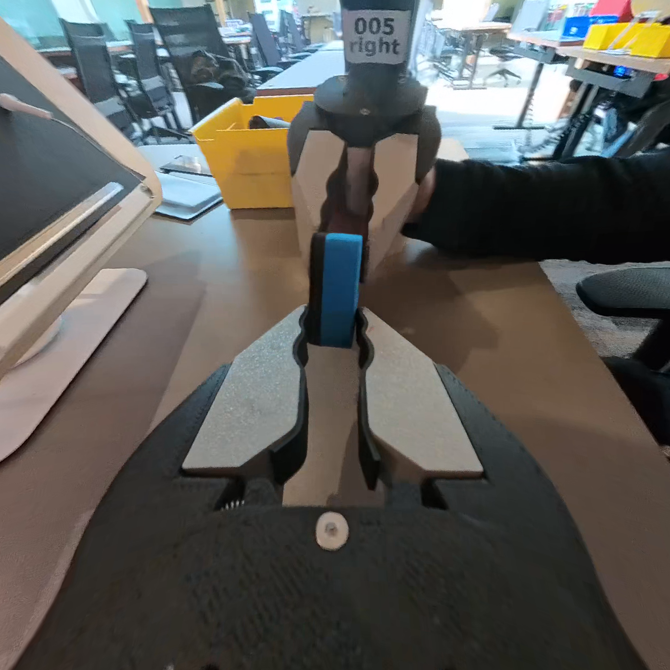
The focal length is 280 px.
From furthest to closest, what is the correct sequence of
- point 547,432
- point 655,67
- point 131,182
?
point 655,67 → point 131,182 → point 547,432

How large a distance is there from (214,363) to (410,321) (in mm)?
176

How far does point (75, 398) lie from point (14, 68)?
257 mm

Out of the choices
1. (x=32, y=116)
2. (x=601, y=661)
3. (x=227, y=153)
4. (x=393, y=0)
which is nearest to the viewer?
(x=601, y=661)

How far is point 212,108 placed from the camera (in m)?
1.68

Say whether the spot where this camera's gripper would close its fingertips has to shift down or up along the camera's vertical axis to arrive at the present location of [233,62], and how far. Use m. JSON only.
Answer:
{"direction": "up", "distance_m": 1.574}

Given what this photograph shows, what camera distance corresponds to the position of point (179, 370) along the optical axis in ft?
0.76

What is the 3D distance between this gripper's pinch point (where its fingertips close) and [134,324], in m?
0.23

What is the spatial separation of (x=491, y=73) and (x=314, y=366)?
263.04 inches

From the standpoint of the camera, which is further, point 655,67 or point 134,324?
point 655,67

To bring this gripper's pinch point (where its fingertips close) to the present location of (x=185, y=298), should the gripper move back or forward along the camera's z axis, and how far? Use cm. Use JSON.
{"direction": "forward", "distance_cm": 14.2}

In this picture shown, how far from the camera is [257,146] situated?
13.85 inches

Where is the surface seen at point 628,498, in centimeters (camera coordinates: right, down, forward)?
(16.6, 9.2, 15.9)

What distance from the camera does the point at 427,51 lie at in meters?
4.84

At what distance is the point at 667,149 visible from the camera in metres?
0.28

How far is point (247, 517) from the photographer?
0.169ft

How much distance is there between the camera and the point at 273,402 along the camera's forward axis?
80 millimetres

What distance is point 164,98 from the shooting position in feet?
10.02

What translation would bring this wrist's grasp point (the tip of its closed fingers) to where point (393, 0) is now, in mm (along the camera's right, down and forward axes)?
(32, -169, 1)

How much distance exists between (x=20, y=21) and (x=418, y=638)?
718.6 cm

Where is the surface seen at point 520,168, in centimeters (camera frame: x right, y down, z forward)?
(18.9, -17.0, 28.7)

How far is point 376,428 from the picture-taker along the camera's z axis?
2.86 inches

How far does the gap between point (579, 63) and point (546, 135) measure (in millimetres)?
1354

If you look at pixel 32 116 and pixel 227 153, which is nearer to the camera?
pixel 32 116

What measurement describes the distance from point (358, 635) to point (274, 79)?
2.12 metres

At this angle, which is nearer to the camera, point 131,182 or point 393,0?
point 393,0

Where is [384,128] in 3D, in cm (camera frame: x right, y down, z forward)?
(3.1, -13.0, 17.7)
